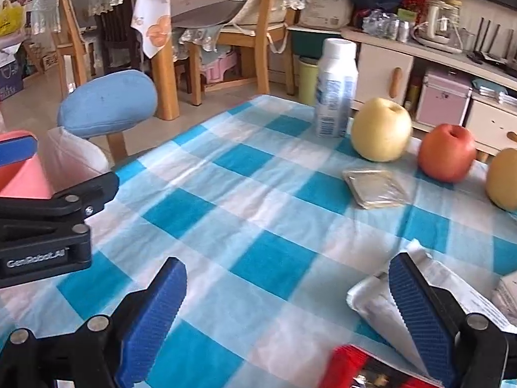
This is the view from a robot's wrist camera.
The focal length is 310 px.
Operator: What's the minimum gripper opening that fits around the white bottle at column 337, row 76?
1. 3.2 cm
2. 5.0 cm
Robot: 2
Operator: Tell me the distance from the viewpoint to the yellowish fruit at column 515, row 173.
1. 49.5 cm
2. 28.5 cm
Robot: 2
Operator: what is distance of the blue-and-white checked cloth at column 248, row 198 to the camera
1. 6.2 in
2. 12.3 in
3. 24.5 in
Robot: 2
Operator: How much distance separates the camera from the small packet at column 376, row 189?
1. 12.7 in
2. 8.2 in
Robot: 1
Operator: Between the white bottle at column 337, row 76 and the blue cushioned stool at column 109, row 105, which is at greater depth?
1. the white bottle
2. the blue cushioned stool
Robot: 2
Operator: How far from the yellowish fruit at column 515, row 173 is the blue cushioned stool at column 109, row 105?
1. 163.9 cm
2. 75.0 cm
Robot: 2
